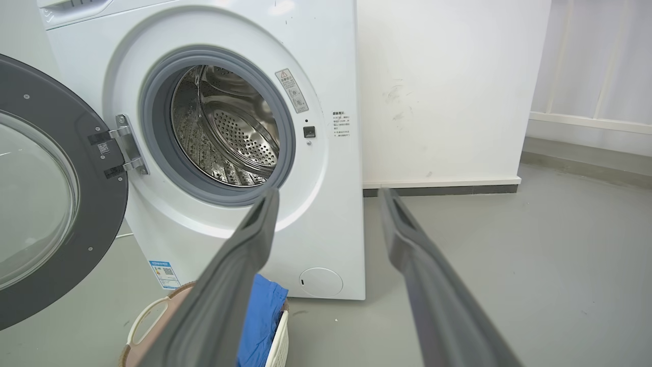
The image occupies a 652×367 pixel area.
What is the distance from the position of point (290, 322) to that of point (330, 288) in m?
0.140

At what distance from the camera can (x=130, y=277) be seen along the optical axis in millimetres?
865

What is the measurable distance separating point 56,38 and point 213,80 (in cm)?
41.1

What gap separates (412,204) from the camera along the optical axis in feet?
3.598

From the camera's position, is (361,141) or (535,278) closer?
(361,141)

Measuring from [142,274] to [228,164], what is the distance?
0.500 meters

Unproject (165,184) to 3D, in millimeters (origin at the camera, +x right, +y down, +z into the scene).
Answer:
(-377, 7, 598)

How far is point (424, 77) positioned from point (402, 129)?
0.688ft

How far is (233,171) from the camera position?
2.768 feet

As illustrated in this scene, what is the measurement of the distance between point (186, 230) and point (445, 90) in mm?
993

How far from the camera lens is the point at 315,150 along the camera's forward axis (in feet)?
1.658

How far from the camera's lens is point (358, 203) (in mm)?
523

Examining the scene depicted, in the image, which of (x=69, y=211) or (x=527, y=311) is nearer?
(x=69, y=211)

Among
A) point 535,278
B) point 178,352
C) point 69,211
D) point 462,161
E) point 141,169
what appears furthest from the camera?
point 462,161

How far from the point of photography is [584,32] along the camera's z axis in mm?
1141

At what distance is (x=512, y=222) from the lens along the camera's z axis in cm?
91.3

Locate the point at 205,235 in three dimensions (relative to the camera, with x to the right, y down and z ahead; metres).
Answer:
(-0.294, 0.136, 0.624)

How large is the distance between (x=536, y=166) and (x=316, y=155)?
1.367 metres

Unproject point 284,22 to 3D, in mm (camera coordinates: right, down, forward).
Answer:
(-62, -254, 400)

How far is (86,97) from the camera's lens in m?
0.504

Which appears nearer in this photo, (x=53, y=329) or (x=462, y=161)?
(x=53, y=329)

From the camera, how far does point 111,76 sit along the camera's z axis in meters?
0.492

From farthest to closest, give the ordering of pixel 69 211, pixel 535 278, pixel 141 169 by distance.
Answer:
pixel 535 278 > pixel 141 169 > pixel 69 211
